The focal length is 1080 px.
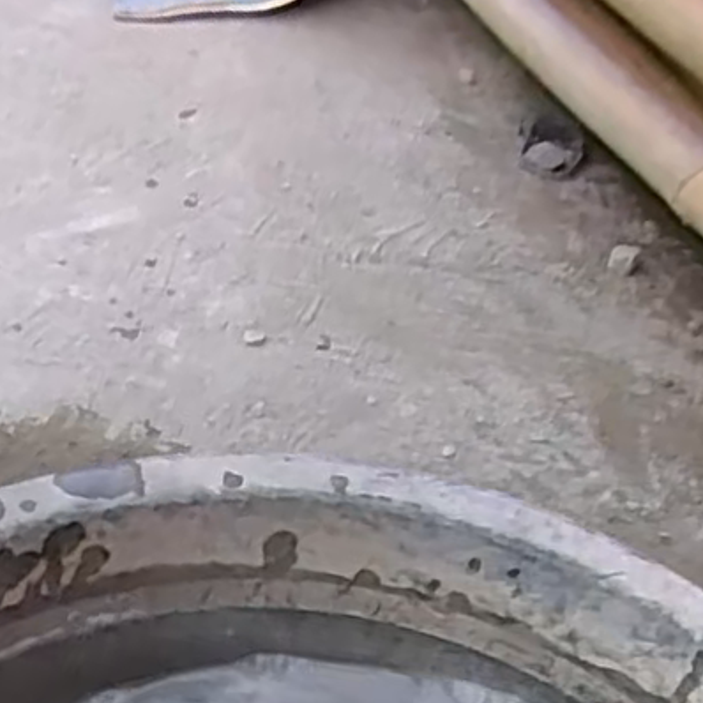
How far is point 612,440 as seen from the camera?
792mm

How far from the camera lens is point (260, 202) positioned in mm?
979

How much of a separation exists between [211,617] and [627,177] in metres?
0.71

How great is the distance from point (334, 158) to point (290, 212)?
0.282 feet

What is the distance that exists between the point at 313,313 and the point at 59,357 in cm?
20.1

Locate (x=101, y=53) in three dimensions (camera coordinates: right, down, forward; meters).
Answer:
(-0.264, -0.312, 1.164)

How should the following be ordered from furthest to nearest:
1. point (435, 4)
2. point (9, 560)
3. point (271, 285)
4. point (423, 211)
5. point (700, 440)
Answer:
point (435, 4) → point (423, 211) → point (271, 285) → point (700, 440) → point (9, 560)

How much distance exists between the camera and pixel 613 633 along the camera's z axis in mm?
442

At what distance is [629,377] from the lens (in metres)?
0.85

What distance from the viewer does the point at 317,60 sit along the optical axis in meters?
1.16

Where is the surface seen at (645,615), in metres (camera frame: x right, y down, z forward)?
(0.119, 0.107, 0.429)

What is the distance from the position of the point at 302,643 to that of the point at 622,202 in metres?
0.67

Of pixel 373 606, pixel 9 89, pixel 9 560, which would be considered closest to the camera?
pixel 9 560

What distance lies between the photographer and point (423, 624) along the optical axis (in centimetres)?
48.2

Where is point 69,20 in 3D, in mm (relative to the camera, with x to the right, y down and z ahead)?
(-309, -362, 1213)

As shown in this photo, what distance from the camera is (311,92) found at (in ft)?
3.64

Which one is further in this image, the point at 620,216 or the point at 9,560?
the point at 620,216

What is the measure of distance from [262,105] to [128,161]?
15.2 centimetres

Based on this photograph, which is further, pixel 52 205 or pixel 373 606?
pixel 52 205

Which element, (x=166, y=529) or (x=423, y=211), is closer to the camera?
(x=166, y=529)

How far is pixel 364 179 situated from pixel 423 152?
0.256 ft

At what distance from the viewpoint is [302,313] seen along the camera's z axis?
870 mm

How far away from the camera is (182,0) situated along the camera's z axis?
1249mm
